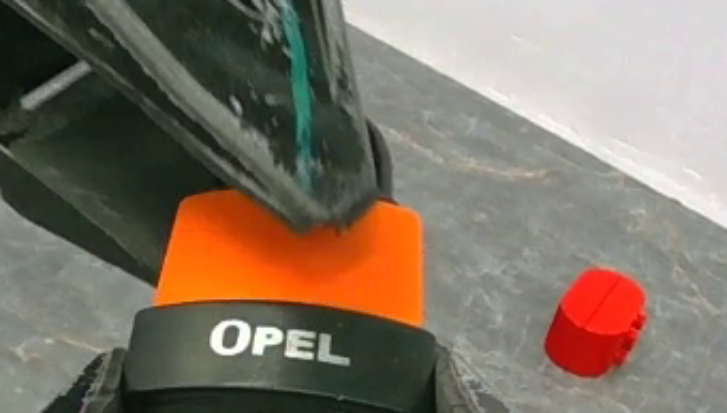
Q: Is point (497,362) further away from the camera than point (599,11)? (Y/N)
A: N
Q: what depth is point (584,202) at
I need it in cm.
A: 66.8 centimetres
Q: What is the depth value of point (41,309) (cm)?
A: 47.9 centimetres
Q: I want to know how far point (73,33) is from the camera. I need it in cm.
A: 13.9 centimetres
